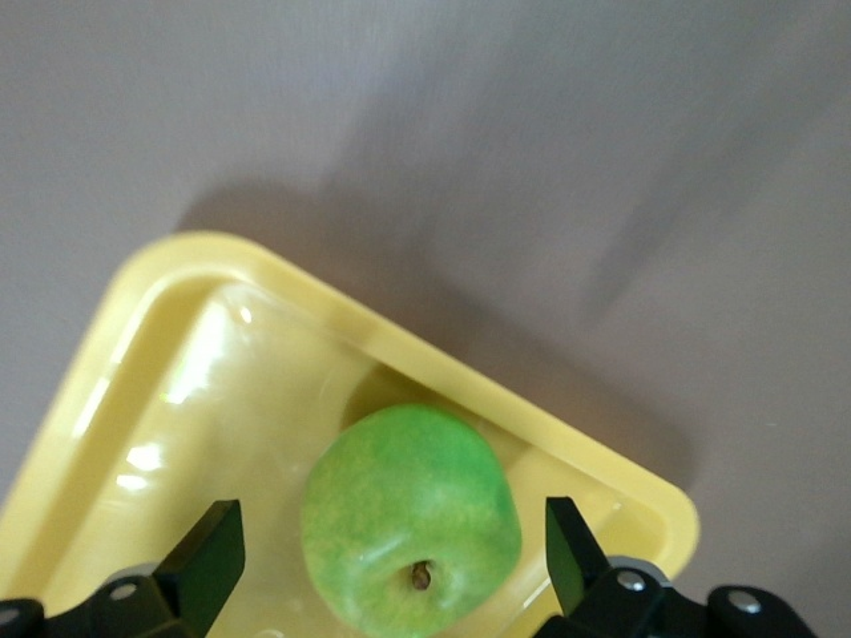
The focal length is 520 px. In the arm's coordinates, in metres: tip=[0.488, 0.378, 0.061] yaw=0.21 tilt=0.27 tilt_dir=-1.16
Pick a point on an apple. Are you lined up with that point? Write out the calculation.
Apple: at (412, 519)
Spot straight below the gripper: (394, 504)
Offset right in the image ≈ 0.005 m
Offset up in the image ≈ -0.004 m
Image right, in the arm's axes = (cos(yaw), sin(yaw)) = (cos(0.21), sin(0.21)) = (0.978, 0.208)
Image up, in the arm's axes = (-sin(yaw), cos(yaw)) = (-0.208, 0.978)
Move = offset right × image right + offset up × image up = 0.005 × (0.978, 0.208) + (-0.004) × (-0.208, 0.978) = (0.006, -0.003) m
Goal = tip + move = (0.488, 0.378) + (0.006, -0.003) = (0.494, 0.375) m
Length of the move = √(0.006² + (-0.003)²) = 0.007 m
Lined up (within 0.02 m)? 0.007 < 0.02, so yes
